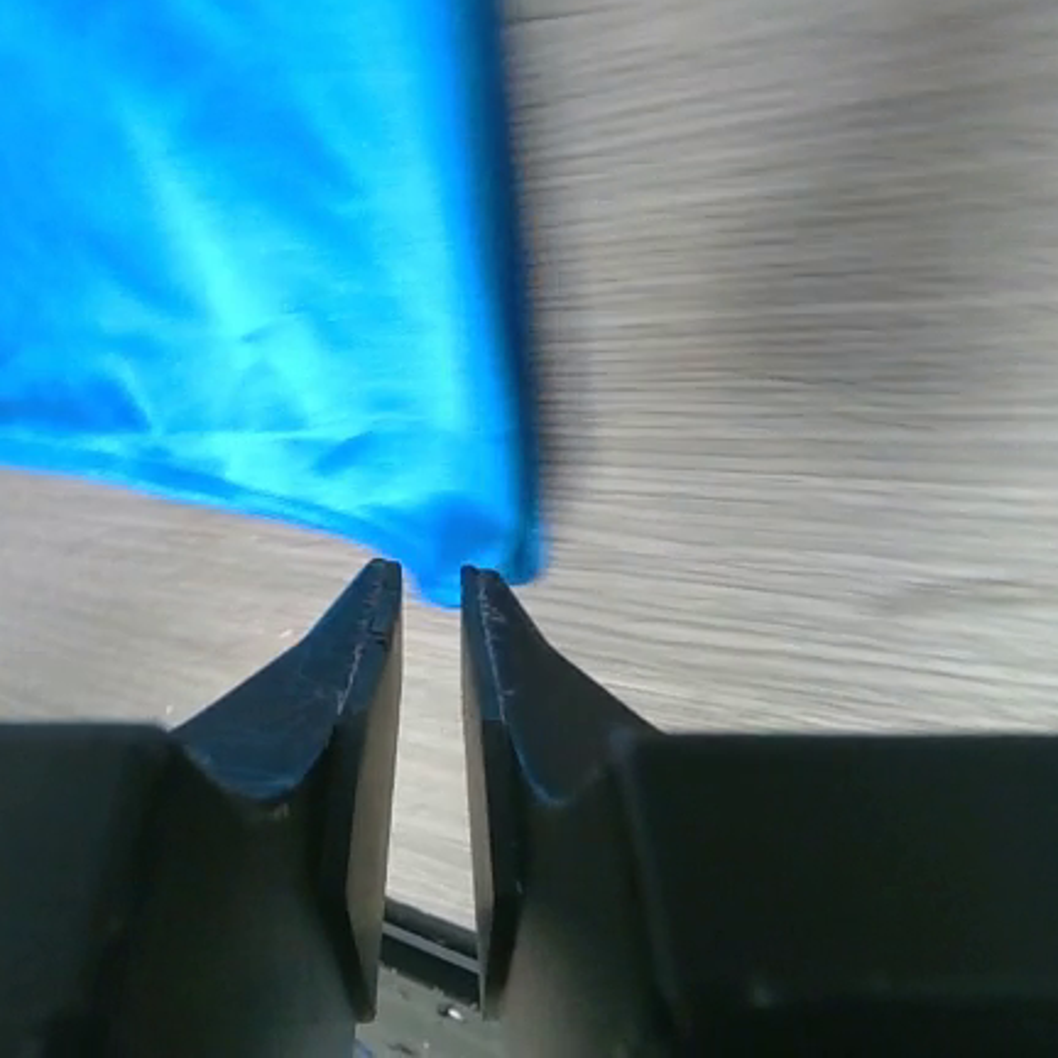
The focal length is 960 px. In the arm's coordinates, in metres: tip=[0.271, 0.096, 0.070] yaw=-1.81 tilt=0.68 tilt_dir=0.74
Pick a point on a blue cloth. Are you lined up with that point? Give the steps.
Blue cloth: pixel (160, 138)
Going straight down, the gripper lands at: (596, 437)
Error right in the image: about -0.108 m
Error up in the image: about 0.047 m
Image right, in the arm's axes = (cos(yaw), sin(yaw)) = (cos(-1.81), sin(-1.81)) = (-0.237, -0.972)
Image up, in the arm's axes = (-sin(yaw), cos(yaw)) = (0.972, -0.237)
Move = error right * image right + error up * image up = -0.108 * (-0.237, -0.972) + 0.047 * (0.972, -0.237) = (0.071, 0.094) m
Goal = tip + move = (0.271, 0.096) + (0.071, 0.094) = (0.342, 0.190) m
Length of the move = sqrt(0.071^2 + 0.094^2) = 0.118 m
Lined up (within 0.02 m)? 0.118 >= 0.02, so no
